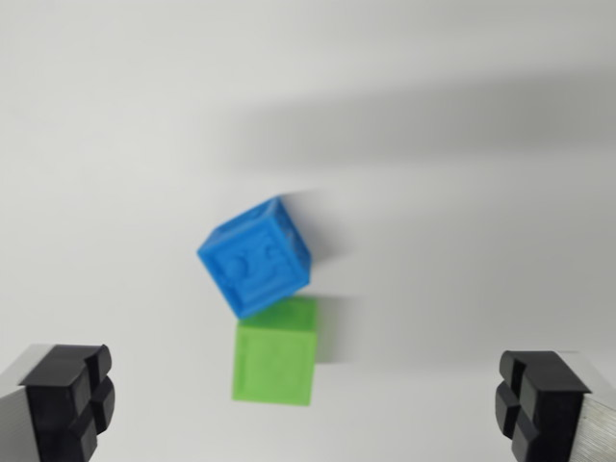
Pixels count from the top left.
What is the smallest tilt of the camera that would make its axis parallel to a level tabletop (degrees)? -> 75
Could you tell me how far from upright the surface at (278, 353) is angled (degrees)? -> 89
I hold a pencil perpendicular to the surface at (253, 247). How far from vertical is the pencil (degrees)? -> 6
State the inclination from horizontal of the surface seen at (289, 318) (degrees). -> 90
